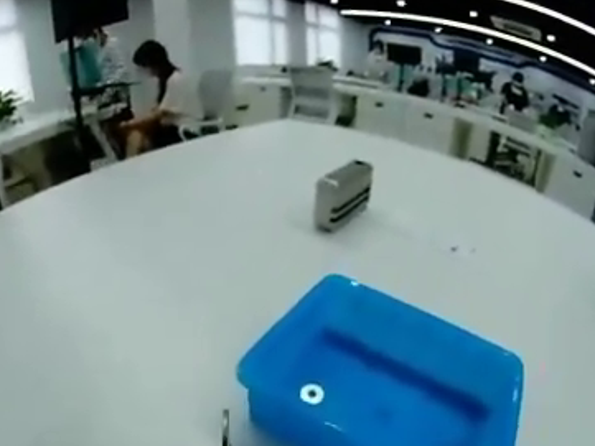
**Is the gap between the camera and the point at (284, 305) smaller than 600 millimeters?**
yes

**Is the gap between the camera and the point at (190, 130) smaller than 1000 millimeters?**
no

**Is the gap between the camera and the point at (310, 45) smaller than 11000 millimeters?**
yes

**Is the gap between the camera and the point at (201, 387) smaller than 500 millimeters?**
yes

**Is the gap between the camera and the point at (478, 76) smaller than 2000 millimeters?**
no

